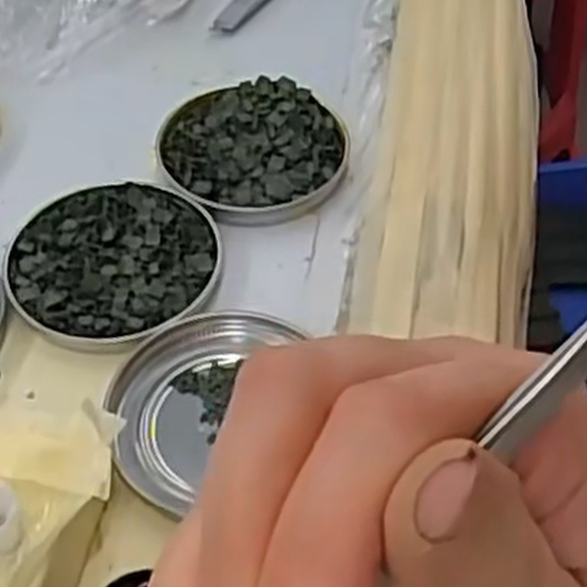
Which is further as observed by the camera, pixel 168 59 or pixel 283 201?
pixel 168 59

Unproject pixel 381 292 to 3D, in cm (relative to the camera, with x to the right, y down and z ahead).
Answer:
(3.3, -0.1, 35.8)

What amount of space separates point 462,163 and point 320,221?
6.6cm

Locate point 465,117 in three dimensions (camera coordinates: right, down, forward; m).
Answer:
(0.075, -0.077, 0.419)

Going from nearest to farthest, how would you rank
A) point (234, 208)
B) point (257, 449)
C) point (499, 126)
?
point (257, 449)
point (234, 208)
point (499, 126)

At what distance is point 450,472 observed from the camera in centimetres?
12.7

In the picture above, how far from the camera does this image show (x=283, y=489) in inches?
5.69

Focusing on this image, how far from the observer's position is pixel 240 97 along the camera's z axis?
0.42 metres

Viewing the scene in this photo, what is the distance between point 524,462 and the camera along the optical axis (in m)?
0.16

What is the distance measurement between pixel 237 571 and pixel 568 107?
1.38 meters

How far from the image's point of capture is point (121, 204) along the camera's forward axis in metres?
0.38

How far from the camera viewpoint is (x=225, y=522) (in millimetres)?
147

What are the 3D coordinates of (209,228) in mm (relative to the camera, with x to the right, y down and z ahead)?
(-32, -25, 374)

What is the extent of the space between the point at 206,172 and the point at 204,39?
10.0 cm

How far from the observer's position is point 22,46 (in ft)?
1.46

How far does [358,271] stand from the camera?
0.37m

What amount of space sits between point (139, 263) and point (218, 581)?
0.746ft

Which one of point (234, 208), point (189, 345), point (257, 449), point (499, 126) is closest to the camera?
point (257, 449)

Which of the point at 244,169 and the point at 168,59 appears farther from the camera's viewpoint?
the point at 168,59

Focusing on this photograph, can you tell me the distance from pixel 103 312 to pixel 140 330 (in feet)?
0.06

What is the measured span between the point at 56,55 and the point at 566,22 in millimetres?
1001

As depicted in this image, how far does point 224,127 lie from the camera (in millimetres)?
412
